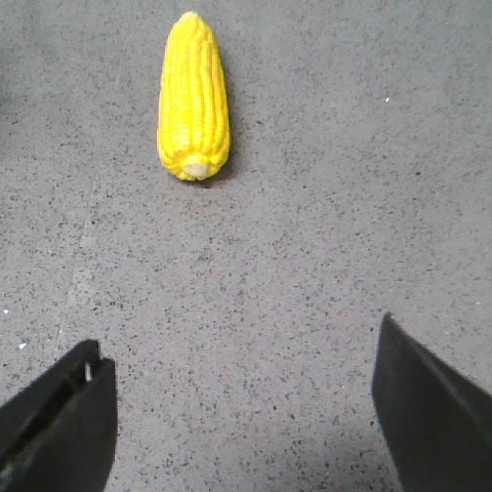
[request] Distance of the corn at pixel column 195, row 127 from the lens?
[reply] 34.4cm
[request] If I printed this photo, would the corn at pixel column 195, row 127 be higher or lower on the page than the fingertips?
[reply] higher
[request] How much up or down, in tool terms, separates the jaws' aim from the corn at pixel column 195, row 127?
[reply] up 1.8cm
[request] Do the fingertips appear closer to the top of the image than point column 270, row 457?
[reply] yes
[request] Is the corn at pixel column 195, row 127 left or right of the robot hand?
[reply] left
